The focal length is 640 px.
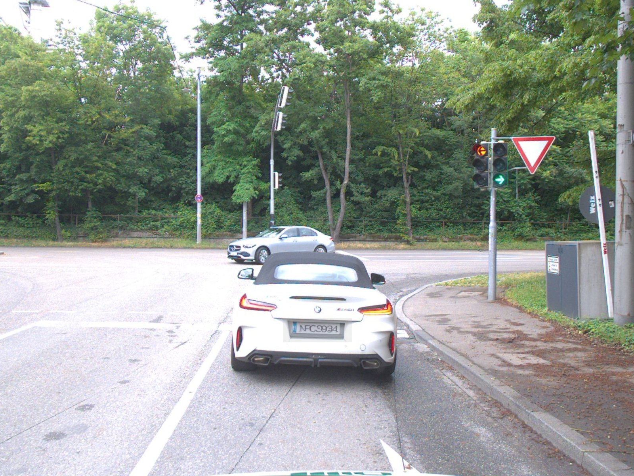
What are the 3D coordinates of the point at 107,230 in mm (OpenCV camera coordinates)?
(-12746, -452, 38844)

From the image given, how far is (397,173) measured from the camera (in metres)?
38.4

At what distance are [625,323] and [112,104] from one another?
3220 cm

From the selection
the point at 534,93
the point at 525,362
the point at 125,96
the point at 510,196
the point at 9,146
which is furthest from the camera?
the point at 510,196

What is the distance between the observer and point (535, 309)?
39.0ft

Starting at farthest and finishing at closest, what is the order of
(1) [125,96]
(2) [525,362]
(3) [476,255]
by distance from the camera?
1. (1) [125,96]
2. (3) [476,255]
3. (2) [525,362]

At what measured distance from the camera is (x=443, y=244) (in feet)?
126

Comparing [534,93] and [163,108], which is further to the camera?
[163,108]

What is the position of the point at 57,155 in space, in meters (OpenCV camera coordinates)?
(-15.24, -4.59, 37.29)

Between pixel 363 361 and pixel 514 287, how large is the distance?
9612 millimetres

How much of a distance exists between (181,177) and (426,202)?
1569cm

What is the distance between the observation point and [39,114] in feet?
112

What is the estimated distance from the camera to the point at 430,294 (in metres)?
15.2

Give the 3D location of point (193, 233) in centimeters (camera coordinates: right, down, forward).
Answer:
(-751, -27, 3873)

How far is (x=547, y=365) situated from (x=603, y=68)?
11.9 feet

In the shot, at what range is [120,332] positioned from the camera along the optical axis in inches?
377

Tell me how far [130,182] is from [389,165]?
15865 millimetres

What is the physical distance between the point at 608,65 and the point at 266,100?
123 feet

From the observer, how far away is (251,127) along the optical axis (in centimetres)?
3962

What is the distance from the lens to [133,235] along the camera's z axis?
38.6 metres

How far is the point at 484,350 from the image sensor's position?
27.6ft

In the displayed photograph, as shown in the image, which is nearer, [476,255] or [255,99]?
[476,255]

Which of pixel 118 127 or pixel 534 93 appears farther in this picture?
pixel 118 127
